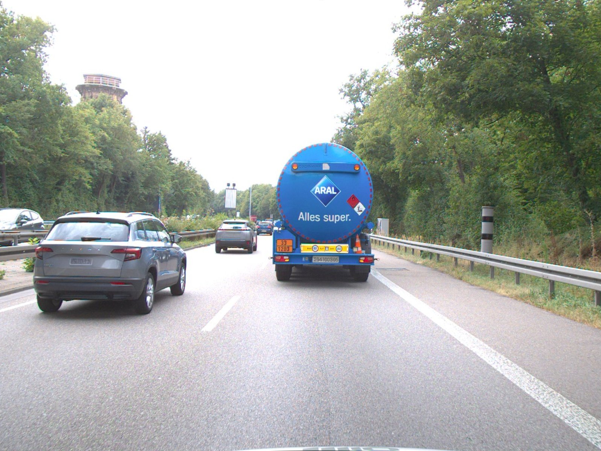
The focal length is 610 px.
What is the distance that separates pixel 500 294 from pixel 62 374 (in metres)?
10.0

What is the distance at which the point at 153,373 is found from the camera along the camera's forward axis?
6221mm

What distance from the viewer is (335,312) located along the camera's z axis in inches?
420

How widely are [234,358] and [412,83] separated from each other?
52.7ft

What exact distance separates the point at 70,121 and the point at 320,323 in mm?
53624

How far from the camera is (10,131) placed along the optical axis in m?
41.7

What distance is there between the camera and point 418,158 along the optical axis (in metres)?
36.5

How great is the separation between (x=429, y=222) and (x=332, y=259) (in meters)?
25.4

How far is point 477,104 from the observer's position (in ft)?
63.0

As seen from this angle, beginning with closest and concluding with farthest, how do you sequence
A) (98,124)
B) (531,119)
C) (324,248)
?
(324,248) → (531,119) → (98,124)

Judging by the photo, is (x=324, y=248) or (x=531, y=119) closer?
(x=324, y=248)

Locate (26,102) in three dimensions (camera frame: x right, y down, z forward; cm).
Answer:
(-2308, -990, 5184)

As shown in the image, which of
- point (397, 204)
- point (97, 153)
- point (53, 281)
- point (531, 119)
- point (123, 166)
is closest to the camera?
point (53, 281)

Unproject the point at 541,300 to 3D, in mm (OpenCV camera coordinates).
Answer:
(4880, 1441, 12168)

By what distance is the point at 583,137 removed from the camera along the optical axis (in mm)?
18852

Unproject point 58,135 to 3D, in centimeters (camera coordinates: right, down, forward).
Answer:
(-2107, -750, 5356)

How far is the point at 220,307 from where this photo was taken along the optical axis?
1103cm

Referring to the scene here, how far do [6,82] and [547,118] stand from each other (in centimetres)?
3705

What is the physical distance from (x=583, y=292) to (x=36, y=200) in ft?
173

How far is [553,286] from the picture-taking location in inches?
492

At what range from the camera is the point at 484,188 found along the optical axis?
2714 centimetres

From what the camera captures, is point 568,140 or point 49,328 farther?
point 568,140

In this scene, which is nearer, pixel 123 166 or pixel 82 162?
pixel 82 162
